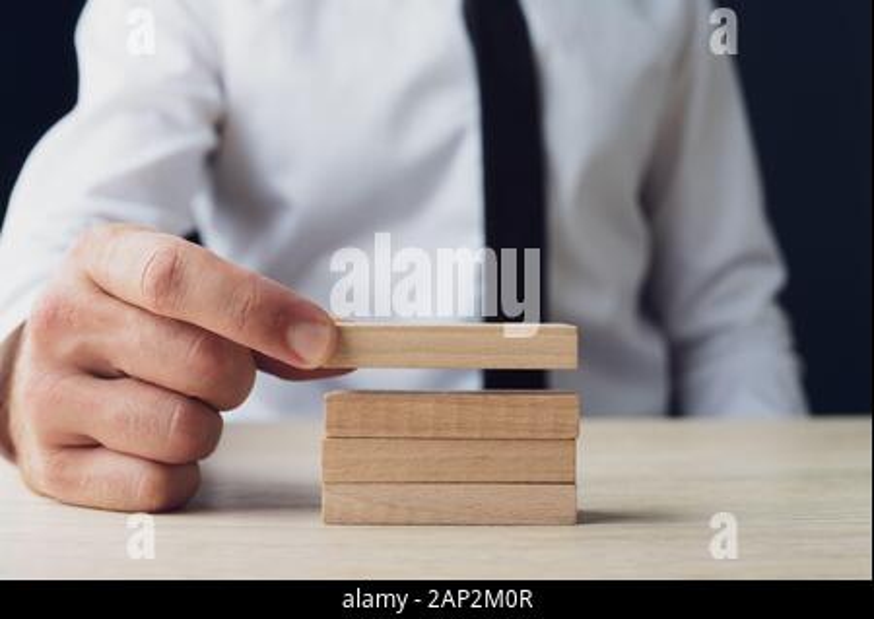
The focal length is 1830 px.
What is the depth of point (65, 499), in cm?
59.5
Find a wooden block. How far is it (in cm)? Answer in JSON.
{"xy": [451, 414], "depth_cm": 54.4}
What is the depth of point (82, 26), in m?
0.641
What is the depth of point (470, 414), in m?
0.546
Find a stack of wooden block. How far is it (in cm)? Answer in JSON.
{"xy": [451, 431], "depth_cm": 54.4}
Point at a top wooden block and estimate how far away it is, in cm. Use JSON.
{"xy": [455, 346], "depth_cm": 53.1}
